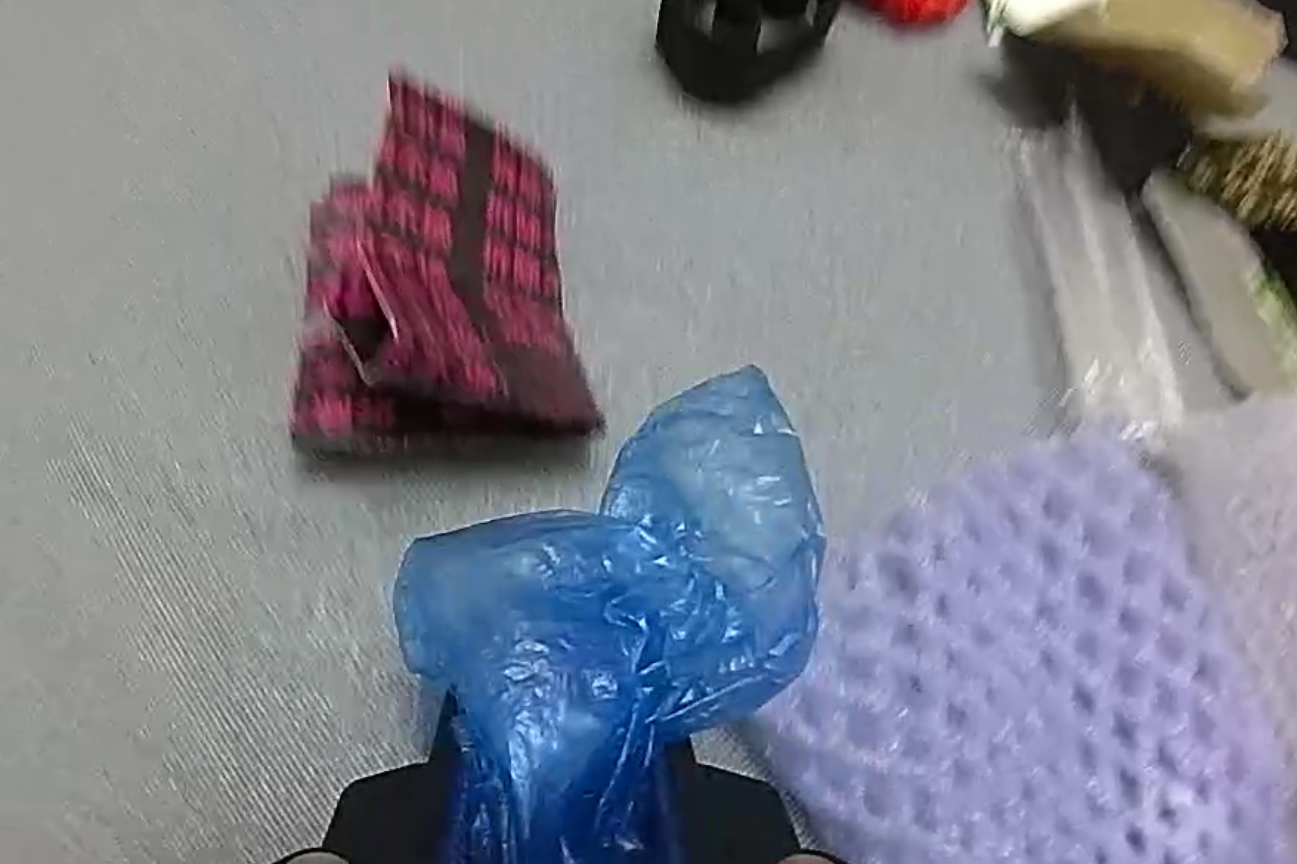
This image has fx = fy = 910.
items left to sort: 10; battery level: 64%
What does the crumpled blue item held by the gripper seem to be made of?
Thin plastic film

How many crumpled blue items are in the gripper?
There is one crumpled blue item in the gripper.

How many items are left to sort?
10 items

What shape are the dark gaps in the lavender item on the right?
The gaps are small and roughly round.

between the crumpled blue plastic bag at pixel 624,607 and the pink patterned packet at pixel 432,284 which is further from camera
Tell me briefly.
I think the pink patterned packet.

